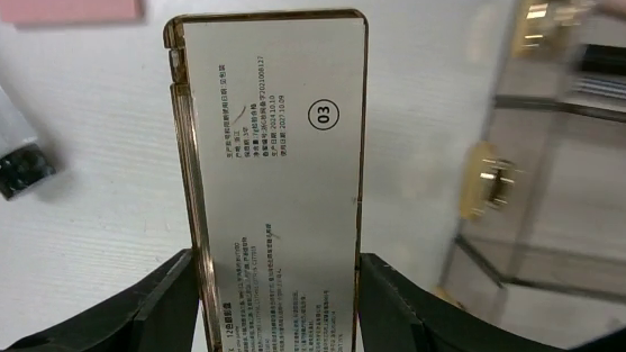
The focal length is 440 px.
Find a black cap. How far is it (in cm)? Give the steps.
Pixel: (25, 167)
Endpoints: (10, 153), (28, 185)
Size in pixels = sqrt((28 - 10)^2 + (185 - 153)^2) = 37 px
True size: about 1.9 cm
Depth = focal length * true size / size in pixels = 440 * 1.9 / 37 = 22.6 cm
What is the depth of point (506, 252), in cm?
23.6
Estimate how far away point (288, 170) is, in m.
0.121
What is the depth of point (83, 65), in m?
0.241
